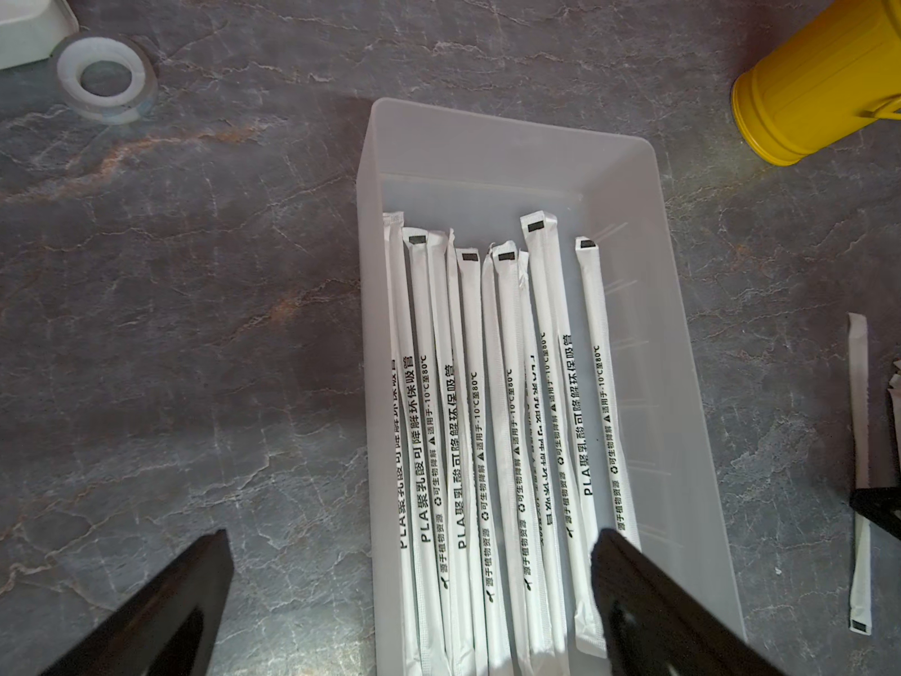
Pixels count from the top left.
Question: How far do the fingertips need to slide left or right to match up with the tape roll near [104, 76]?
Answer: 16.3 centimetres left.

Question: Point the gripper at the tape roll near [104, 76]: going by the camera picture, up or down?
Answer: Up.

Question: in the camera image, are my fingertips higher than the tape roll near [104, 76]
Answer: No.

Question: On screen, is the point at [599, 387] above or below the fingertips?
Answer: Above.

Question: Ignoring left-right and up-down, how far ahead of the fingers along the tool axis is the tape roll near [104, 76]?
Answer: 17.9 centimetres.

